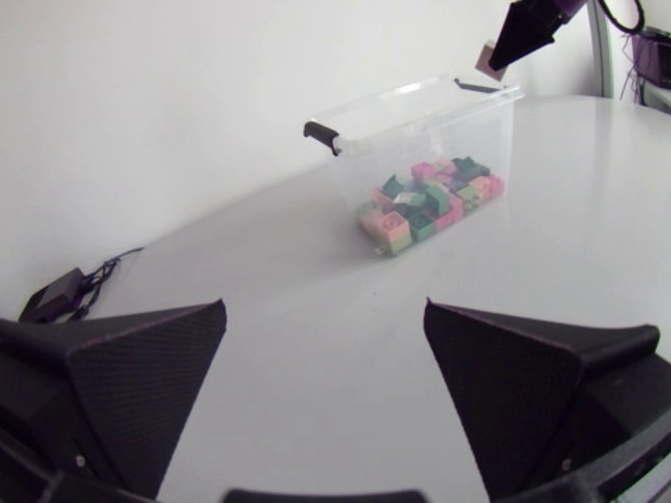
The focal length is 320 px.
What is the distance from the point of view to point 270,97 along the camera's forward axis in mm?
633

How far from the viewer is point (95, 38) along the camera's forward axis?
16.31 inches

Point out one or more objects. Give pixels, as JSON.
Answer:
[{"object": "container", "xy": [337, 133]}]

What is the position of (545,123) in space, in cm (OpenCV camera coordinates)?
(52.2, -30.1, 60.7)

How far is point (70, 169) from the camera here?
0.539 metres

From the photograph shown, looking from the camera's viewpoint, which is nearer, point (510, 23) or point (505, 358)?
point (505, 358)

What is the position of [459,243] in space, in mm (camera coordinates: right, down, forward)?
(167, -8, 406)

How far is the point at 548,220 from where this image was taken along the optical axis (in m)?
0.380

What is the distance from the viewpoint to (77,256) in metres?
0.647

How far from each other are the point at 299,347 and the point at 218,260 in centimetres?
27.7

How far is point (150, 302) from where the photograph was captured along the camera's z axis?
0.506m

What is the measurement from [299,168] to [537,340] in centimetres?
73.7

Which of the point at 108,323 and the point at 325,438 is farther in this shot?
the point at 325,438

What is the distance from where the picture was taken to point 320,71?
2.089 ft

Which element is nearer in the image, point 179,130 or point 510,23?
point 510,23

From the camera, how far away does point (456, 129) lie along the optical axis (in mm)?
334

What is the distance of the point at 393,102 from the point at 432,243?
0.238 metres

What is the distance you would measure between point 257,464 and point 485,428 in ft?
0.858
